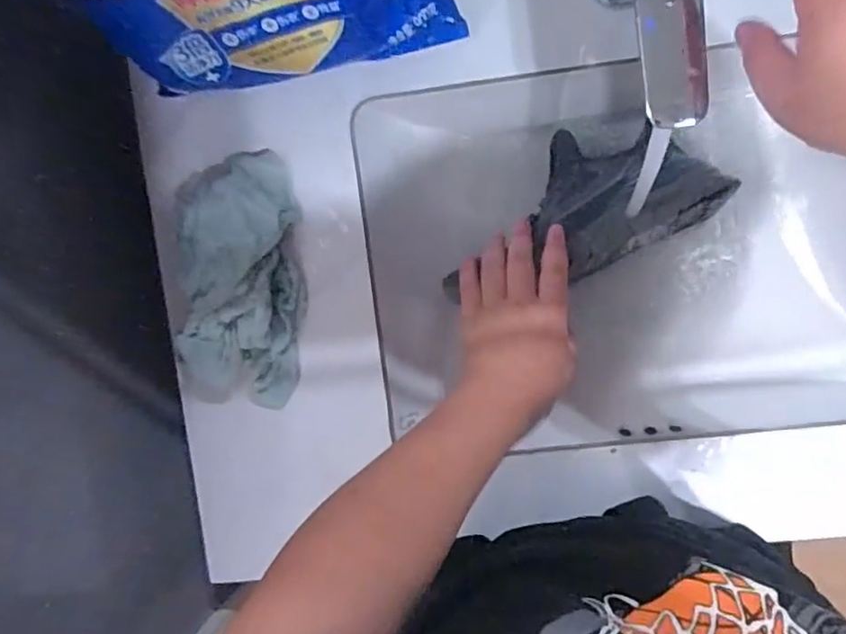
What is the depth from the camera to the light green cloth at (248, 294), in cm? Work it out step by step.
Edges: (266, 148), (263, 407)
Actual size across the view ≈ 20.4 cm
Apparent size = √((266 − 263)² + (407 − 148)²) = 259 px
Focal length ≈ 570 px
Distance = focal length × actual size ÷ apparent size = 570 × 20.4 ÷ 259 = 44.9 cm
